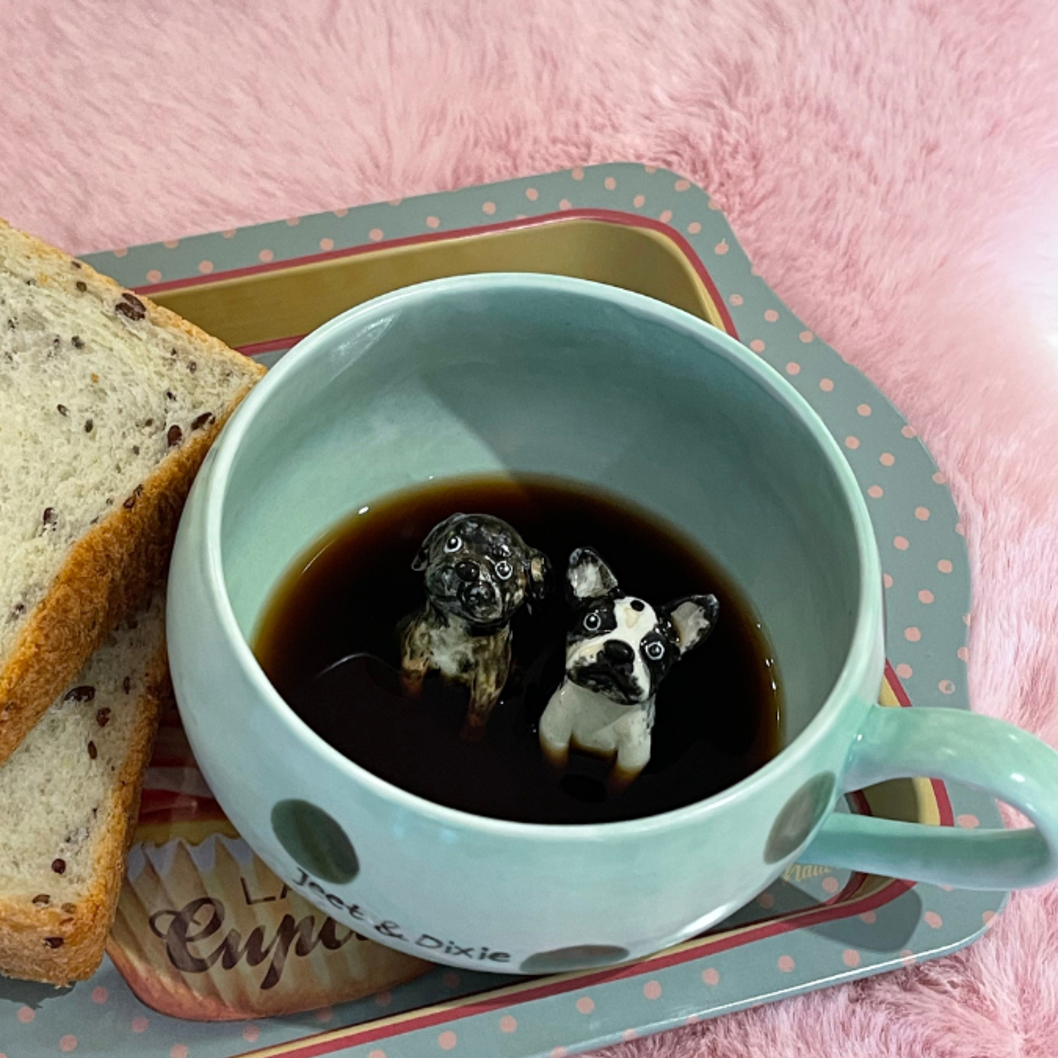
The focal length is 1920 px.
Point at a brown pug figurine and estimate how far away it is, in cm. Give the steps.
Pixel: (471, 608)
Opposite edges: (466, 734), (489, 514)
Span in pixels = √((489 - 466)² + (734 - 514)²) = 221 px
Physical span ≈ 3.2 cm
Depth = focal length × physical span / span in pixels = 1920 × 3.2 / 221 = 27.8 cm
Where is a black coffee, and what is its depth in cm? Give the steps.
Pixel: (510, 765)
Opposite edges: (265, 619), (778, 704)
Span in pixels = √((778 - 265)² + (704 - 619)²) = 520 px
Physical span ≈ 8.1 cm
Depth = focal length × physical span / span in pixels = 1920 × 8.1 / 520 = 29.9 cm
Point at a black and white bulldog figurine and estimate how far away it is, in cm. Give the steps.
Pixel: (615, 668)
Opposite edges: (593, 753), (634, 599)
Span in pixels = √((634 - 593)² + (753 - 599)²) = 159 px
Physical span ≈ 2.3 cm
Depth = focal length × physical span / span in pixels = 1920 × 2.3 / 159 = 27.8 cm
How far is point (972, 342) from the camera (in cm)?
40.1
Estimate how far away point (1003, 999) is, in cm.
31.9
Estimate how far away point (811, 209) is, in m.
0.417
